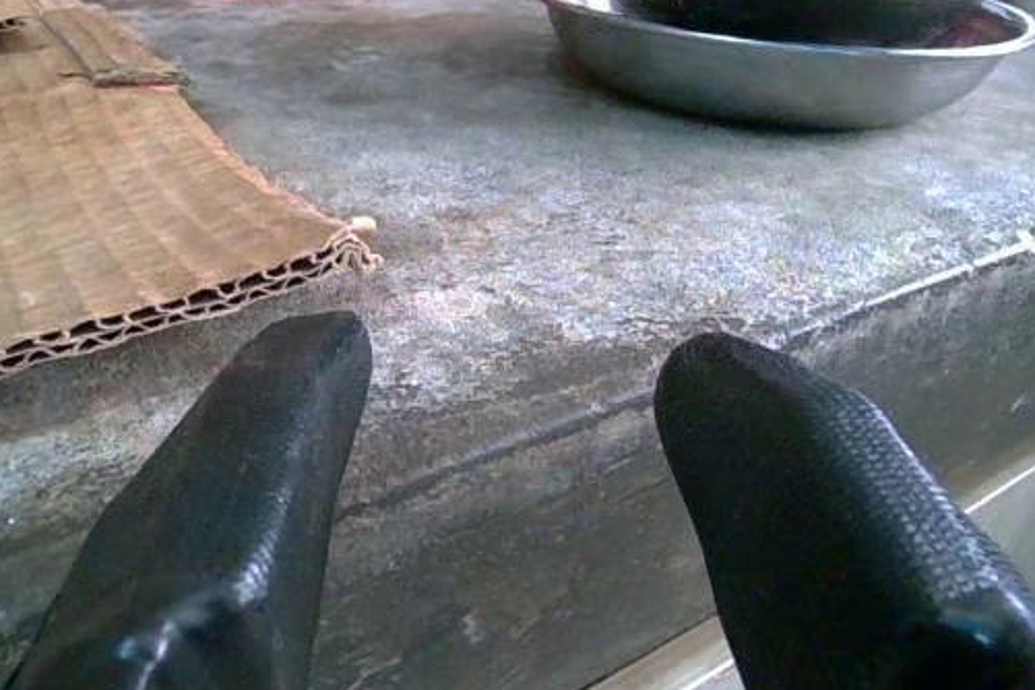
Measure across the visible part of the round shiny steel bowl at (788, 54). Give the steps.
True size ≈ 12.9 cm
Edge pixels: (558, 36), (991, 71)
Apparent size = √((991 - 558)² + (71 - 36)²) = 434 px
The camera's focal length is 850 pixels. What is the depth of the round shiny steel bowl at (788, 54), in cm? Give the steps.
Depth = focal length · true size / apparent size = 850 · 12.9 / 434 = 25.3 cm
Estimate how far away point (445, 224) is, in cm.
19.2
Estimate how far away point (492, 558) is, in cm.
13.7
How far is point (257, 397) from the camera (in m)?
0.078
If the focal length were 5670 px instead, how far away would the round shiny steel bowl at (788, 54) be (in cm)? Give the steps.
Depth = focal length · true size / apparent size = 5670 · 12.9 / 434 = 168.5 cm
